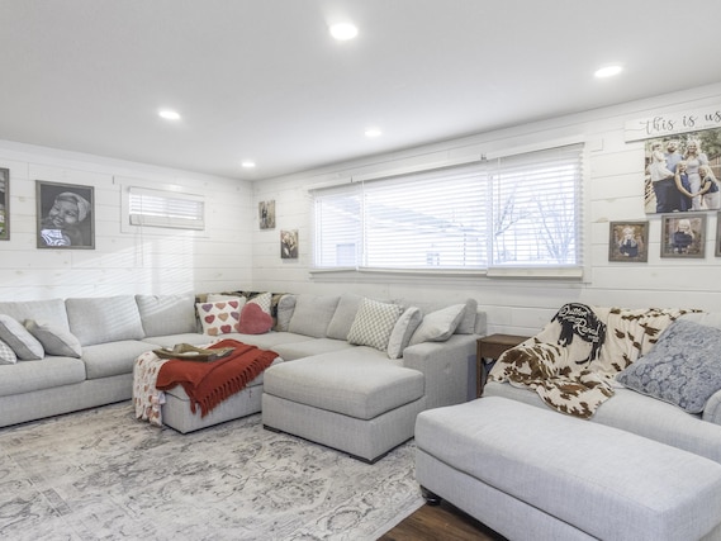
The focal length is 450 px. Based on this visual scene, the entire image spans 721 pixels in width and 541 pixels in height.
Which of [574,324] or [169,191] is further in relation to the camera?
[169,191]

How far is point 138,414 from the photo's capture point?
337 centimetres

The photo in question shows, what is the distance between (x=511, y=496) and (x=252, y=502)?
1236 mm

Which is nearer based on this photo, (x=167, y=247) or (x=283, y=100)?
(x=283, y=100)

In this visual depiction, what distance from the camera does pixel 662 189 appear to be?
304cm

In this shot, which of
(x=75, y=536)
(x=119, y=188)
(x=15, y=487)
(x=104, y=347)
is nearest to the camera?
(x=75, y=536)

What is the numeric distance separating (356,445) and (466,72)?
2.32 metres

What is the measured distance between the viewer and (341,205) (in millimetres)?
4994

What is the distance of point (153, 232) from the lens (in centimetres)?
501

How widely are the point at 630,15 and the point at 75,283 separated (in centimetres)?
485

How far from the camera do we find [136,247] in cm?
486

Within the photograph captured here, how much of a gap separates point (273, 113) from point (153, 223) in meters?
2.37

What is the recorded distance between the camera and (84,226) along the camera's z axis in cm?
446

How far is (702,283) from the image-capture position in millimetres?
2928

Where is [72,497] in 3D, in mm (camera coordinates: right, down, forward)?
(-1456, 1147, 2270)

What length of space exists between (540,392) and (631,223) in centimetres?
151

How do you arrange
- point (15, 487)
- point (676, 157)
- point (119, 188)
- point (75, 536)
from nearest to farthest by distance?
point (75, 536)
point (15, 487)
point (676, 157)
point (119, 188)

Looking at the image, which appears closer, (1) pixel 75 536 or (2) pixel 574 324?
(1) pixel 75 536

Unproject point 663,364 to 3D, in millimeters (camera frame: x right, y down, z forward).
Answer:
(1587, 492, 2396)

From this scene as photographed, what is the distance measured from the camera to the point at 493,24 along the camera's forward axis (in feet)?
7.15

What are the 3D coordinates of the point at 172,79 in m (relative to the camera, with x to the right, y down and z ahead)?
(-1.14, -1.17, 2.74)

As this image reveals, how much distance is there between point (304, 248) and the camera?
17.6 ft

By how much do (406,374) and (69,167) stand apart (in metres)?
3.82
